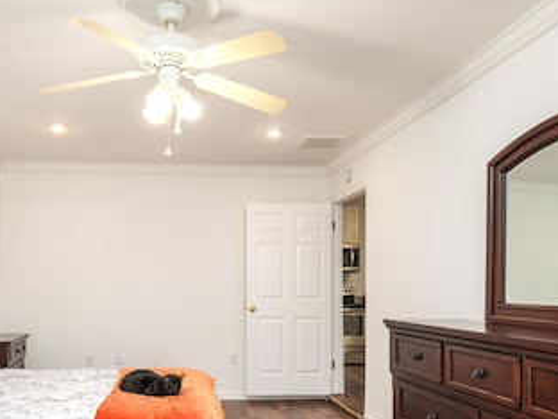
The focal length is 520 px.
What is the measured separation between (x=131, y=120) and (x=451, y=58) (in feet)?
7.79

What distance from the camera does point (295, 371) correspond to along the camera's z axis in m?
5.62

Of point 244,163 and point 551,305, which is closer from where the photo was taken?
point 551,305

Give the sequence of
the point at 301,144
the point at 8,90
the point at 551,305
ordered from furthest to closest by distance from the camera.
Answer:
1. the point at 301,144
2. the point at 8,90
3. the point at 551,305

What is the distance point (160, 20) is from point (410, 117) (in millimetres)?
2242

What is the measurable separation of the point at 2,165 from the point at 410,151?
410cm

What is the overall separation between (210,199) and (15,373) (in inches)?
117

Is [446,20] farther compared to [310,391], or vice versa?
[310,391]

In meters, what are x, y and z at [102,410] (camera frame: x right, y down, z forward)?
(-0.92, 1.04, 2.50)

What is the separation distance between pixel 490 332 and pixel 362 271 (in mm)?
6230

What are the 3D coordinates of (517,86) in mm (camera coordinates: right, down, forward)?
(1222, -615, 3121)

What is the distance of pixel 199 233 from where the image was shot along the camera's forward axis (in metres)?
5.79

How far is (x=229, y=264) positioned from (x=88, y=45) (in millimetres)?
3293

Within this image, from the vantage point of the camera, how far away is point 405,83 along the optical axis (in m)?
3.82

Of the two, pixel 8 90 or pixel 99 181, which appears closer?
pixel 8 90

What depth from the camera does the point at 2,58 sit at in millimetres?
3062

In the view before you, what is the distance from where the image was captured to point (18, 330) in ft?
16.9

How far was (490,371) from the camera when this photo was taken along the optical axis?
224cm

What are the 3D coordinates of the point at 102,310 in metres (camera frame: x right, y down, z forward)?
(-1.94, 1.11, 5.41)

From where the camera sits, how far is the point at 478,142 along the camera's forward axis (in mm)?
3426

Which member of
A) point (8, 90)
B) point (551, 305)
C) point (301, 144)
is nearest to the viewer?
point (551, 305)

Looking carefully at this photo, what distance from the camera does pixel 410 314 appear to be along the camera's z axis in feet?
13.6

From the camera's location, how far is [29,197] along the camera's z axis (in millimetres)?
5403
